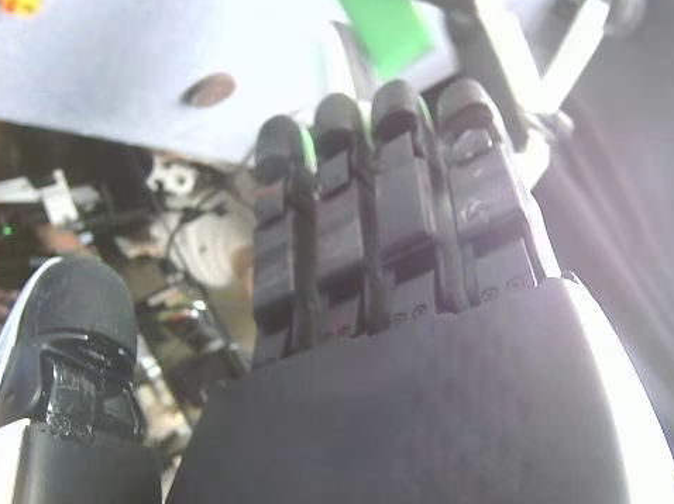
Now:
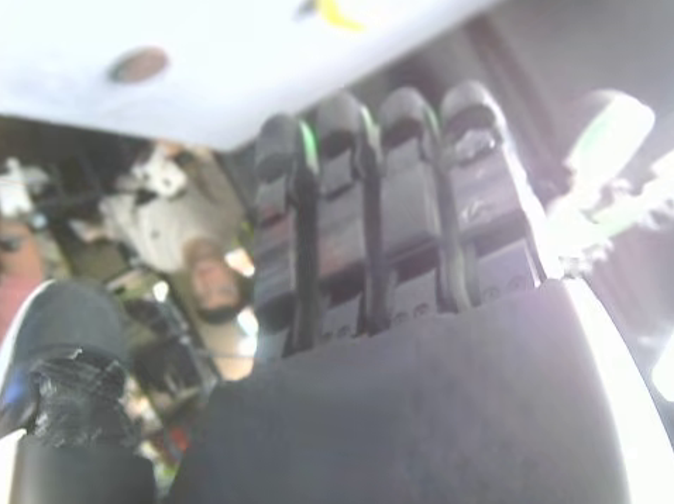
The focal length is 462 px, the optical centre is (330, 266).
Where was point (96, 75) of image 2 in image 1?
[170, 100]
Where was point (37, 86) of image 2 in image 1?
[120, 110]
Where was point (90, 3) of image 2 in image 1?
[176, 35]
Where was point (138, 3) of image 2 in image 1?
[216, 34]
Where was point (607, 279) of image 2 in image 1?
[656, 300]
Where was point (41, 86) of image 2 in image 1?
[123, 110]
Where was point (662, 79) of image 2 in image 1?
out of view
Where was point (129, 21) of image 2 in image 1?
[206, 51]
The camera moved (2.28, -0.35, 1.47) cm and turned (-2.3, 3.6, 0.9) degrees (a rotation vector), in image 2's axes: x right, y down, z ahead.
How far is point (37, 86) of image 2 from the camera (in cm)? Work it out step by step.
Match in image 1: (120, 110)
Lens distortion: small
Without the rotation = (120, 110) rotated by (2.3, -3.6, -0.9) degrees = (78, 87)
Disparity in x = 78 − 37 = 41 px
Pixels from centre = 78 − 330 = -252 px
Depth = (focal length × move right − pixels from centre × move ahead) ÷ disparity = (462 × 2.28 − (-252) × 1.47) ÷ 41 = (1053.36 − (-370.44)) ÷ 41 = 1423.8 ÷ 41 = 34.7 cm
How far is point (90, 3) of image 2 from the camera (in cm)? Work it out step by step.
Match in image 1: (176, 35)
Lens distortion: small
Without the rotation = (176, 35) rotated by (2.3, -3.6, -0.9) degrees = (135, 8)
Disparity in x = 135 − 90 = 45 px
Pixels from centre = 135 − 330 = -195 px
Depth = (focal length × move right − pixels from centre × move ahead) ÷ disparity = (462 × 2.28 − (-195) × 1.47) ÷ 45 = (1053.36 − (-286.65)) ÷ 45 = 1340.01 ÷ 45 = 29.8 cm
